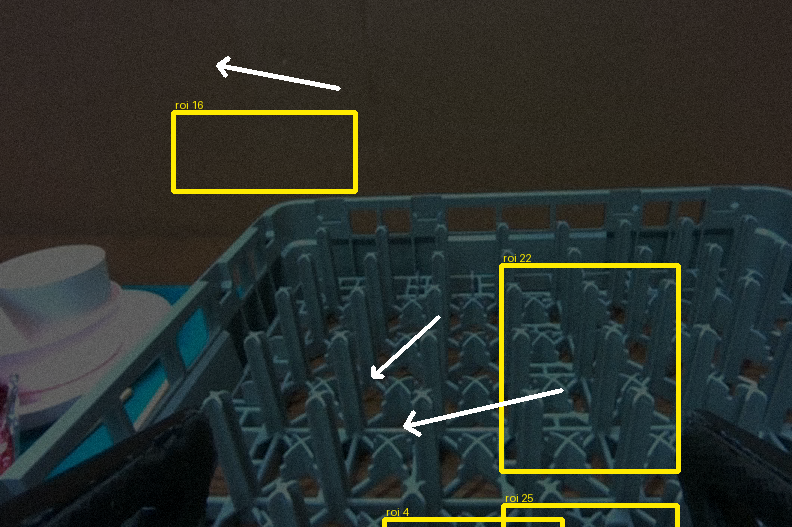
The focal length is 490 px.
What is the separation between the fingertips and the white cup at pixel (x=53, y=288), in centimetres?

39.2

